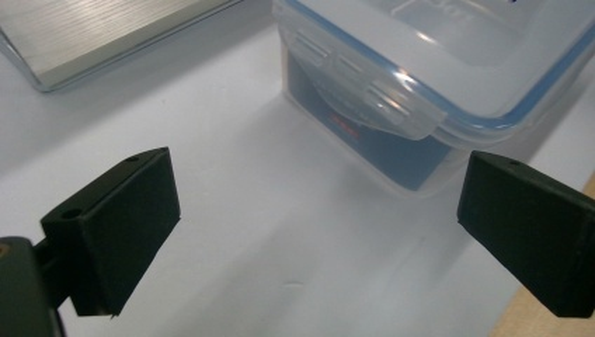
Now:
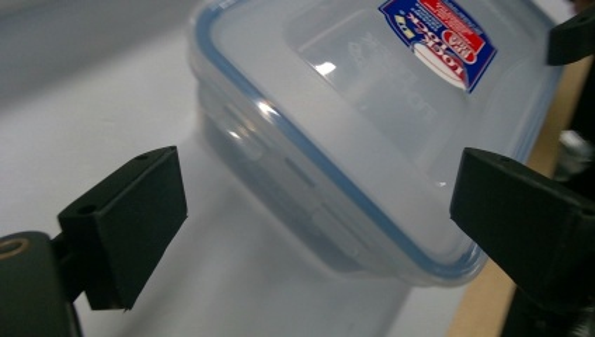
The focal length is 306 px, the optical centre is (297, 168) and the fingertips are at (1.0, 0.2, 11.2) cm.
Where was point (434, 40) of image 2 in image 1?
out of view
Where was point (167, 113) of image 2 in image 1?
[262, 80]
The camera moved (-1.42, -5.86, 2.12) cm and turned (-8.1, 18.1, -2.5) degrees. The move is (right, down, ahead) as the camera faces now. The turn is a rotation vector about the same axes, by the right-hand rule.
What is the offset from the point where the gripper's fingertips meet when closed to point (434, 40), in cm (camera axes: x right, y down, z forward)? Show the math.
In image 1: out of view, so can't triangulate
Depth by eye: about 14.2 cm
Right of the camera = (x - centre x) * depth / focal length = (434 - 297) * 14.2 / 306 = 6.4 cm
Down from the camera = (y - centre y) * depth / focal length = (40 - 168) * 14.2 / 306 = -5.9 cm
From the fingertips = (right, down, depth) - fingertips = (6.4, -5.9, 14.2) - (1.0, 0.2, 11.2) = (5.4, -6.1, 3.0) cm
Is that point where the fingertips would close? no
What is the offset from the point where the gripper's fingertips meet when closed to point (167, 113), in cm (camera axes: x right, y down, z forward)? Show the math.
In image 1: (262, 80)
Lens distortion: small
With the camera's turn undone = (262, 80) rotated by (8.1, -18.1, 2.5) degrees = (157, 15)
Parallax in y = 15 - 113 = -98 px
Pixels from centre = 15 - 168 = -153 px
Depth = (focal length * move down - pixels from centre * move ahead) / parallax = (306 * (-5.86) - (-153) * 2.12) / (-98) = (-1793.16 - (-324.36)) / (-98) = -1468.8 / (-98) = 15.0 cm
Right of the camera = (x - centre x) * depth / focal length = (167 - 297) * 15.0 / 306 = -6.4 cm
Down from the camera = (y - centre y) * depth / focal length = (113 - 168) * 15.0 / 306 = -2.7 cm
From the fingertips = (right, down, depth) - fingertips = (-6.4, -2.7, 15.0) - (1.0, 0.2, 11.2) = (-7.4, -2.9, 3.8) cm
Is that point where the fingertips would close? no
